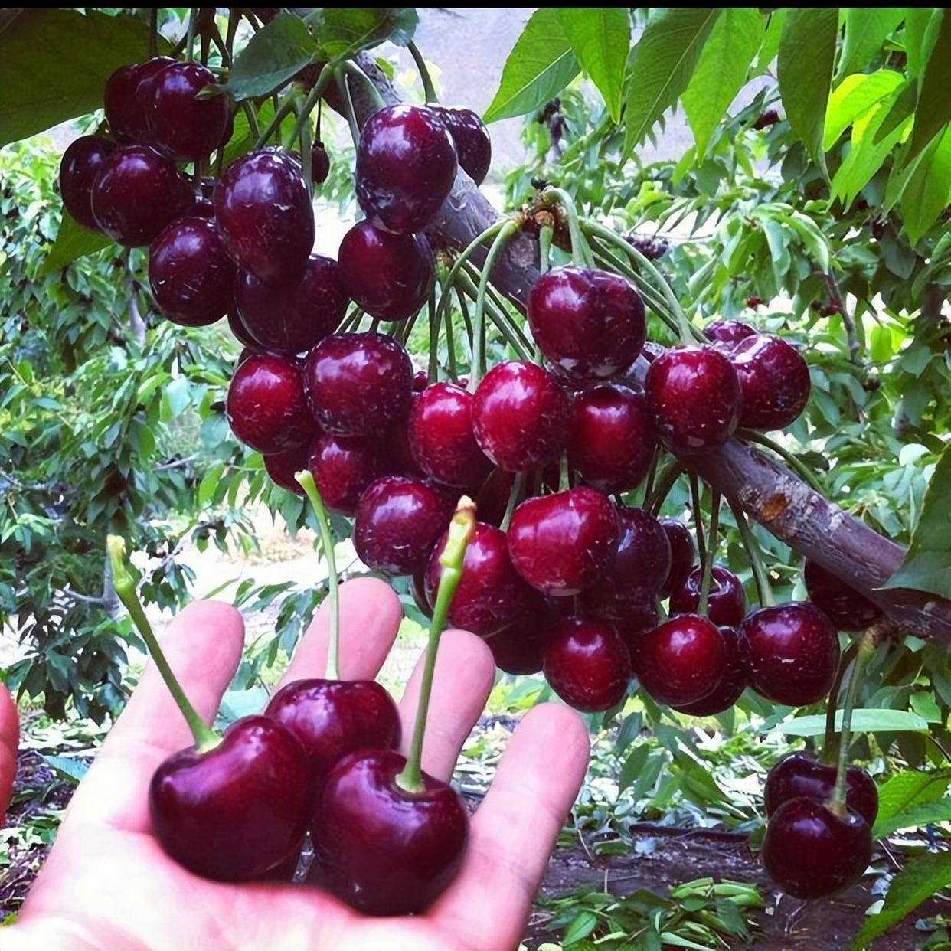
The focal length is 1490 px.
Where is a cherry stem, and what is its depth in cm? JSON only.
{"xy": [436, 632], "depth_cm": 23.6}
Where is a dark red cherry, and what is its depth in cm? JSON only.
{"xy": [234, 802], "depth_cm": 24.9}
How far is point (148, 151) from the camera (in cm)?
28.2
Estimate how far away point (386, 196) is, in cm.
26.4
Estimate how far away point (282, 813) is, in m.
0.253
